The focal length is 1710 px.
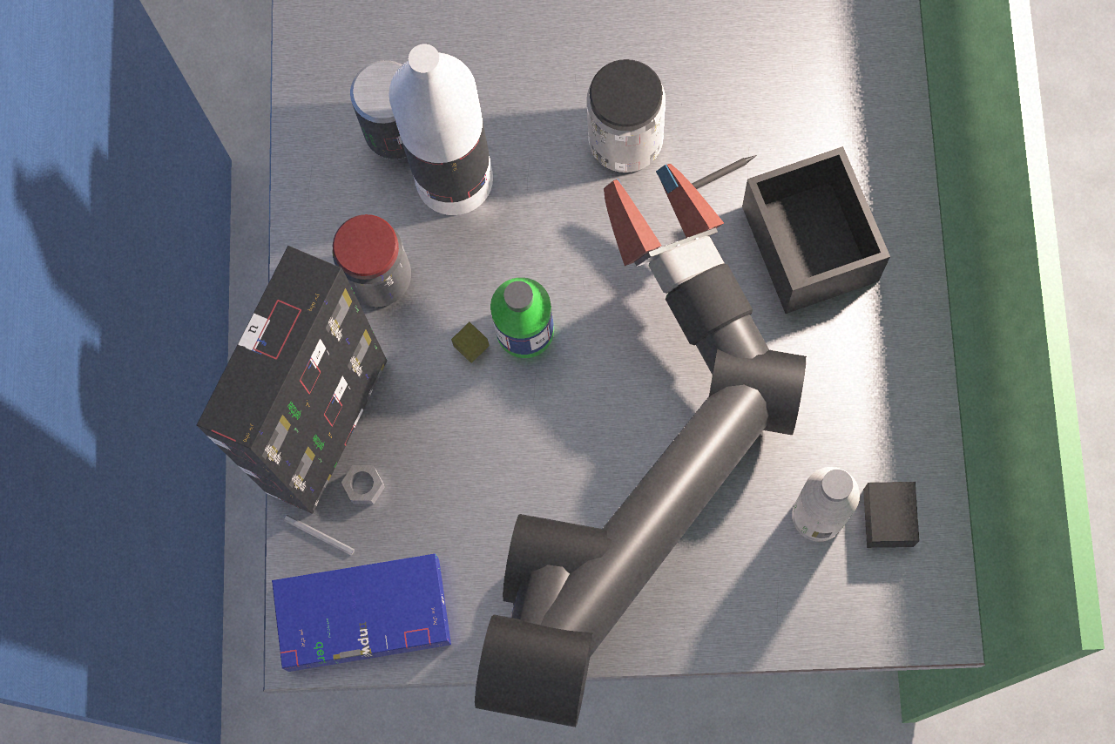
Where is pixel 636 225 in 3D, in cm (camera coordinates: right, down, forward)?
(8.0, -14.9, 174.0)

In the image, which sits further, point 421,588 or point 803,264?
point 803,264

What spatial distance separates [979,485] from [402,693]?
101.9 cm

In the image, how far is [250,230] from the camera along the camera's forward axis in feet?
9.15

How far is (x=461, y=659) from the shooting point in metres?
1.80

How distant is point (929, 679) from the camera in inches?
90.86

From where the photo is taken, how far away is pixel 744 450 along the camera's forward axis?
1.72m

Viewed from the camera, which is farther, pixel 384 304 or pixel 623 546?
pixel 384 304

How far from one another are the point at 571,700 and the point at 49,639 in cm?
63.3

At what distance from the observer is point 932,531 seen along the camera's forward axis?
1816 millimetres

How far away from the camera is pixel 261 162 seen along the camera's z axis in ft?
9.25

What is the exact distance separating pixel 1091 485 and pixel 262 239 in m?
1.36

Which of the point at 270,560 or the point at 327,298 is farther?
the point at 270,560

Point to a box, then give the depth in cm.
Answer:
[361, 612], 177.5 cm

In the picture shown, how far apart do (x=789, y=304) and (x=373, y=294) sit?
0.45 m

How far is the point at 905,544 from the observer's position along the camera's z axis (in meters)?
1.80

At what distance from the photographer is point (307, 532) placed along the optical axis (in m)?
1.83

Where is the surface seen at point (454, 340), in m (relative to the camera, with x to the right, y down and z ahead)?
(-0.112, -0.035, 1.861)
